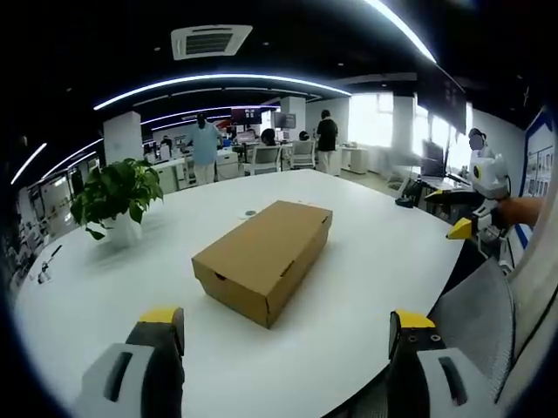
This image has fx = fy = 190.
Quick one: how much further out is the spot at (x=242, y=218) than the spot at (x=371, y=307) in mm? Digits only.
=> 331
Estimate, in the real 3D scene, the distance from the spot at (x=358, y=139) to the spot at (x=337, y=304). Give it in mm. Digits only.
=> 5274
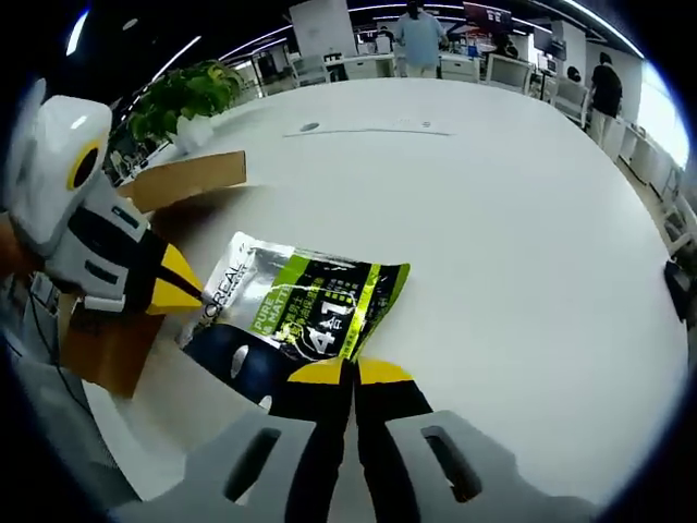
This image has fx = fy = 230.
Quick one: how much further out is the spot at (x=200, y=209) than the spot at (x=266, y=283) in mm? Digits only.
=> 105
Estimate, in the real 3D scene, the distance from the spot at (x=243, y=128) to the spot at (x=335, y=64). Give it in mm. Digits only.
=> 2930
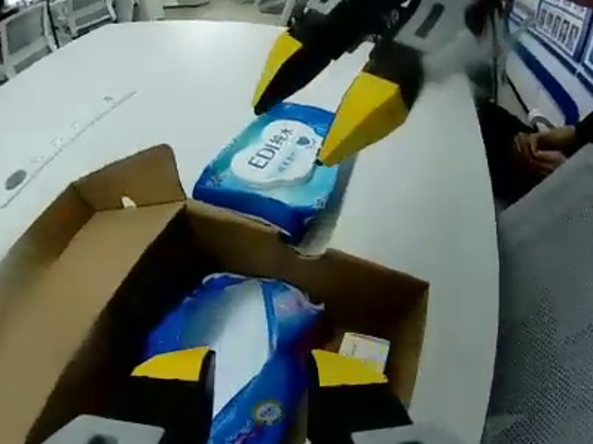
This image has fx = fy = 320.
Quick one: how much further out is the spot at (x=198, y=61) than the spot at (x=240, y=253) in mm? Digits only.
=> 338
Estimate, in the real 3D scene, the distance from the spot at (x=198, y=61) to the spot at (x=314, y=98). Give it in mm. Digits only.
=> 262
